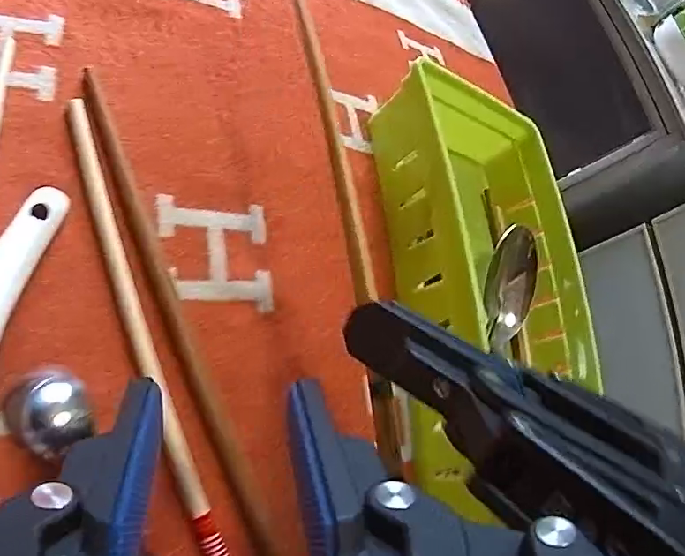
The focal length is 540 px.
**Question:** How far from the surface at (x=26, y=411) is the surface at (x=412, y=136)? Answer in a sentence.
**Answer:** distance from the surface at (x=412, y=136) to the surface at (x=26, y=411) is roughly 20.0 centimetres

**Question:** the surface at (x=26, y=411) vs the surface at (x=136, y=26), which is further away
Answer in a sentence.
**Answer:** Between the surface at (x=26, y=411) and the surface at (x=136, y=26), the greater distance from the camera belongs to the surface at (x=136, y=26).

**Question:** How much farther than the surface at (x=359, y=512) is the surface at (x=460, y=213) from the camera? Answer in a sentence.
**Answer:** The depth of the surface at (x=460, y=213) exceeds that of the surface at (x=359, y=512) by 14.2 centimetres.

